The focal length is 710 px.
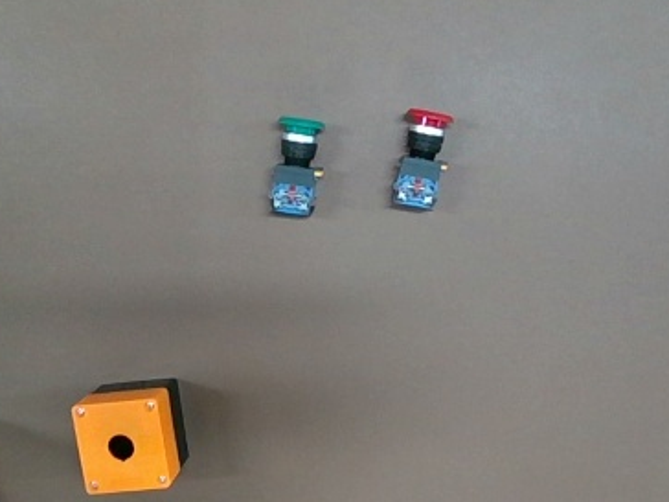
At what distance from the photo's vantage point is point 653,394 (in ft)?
2.010

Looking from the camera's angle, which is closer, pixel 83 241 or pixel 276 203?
pixel 276 203

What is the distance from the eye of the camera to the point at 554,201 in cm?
60.1

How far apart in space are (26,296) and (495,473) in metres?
0.448

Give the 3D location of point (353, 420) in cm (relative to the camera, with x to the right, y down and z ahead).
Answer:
(1.8, 15.2, 63.1)

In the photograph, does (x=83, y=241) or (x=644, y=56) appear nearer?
(x=644, y=56)

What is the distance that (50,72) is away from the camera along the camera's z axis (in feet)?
2.016

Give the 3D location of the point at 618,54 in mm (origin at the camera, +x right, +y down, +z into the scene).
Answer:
(233, -161, 585)

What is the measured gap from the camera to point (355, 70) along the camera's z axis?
59.9 cm

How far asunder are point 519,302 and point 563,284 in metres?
0.041

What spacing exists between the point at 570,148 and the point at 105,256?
1.341 ft

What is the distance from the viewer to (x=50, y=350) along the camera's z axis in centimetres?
64.0

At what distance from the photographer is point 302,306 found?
0.623m

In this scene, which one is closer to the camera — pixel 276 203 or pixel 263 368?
pixel 276 203

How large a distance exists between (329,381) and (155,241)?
0.641 ft

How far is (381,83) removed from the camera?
59.9 cm

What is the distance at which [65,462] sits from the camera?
25.59 inches

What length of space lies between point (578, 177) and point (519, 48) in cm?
11.7

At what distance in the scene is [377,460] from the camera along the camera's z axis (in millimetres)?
633

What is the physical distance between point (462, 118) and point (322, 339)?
22.3 cm

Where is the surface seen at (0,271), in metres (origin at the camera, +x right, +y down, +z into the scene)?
(-0.294, 0.019, 0.635)
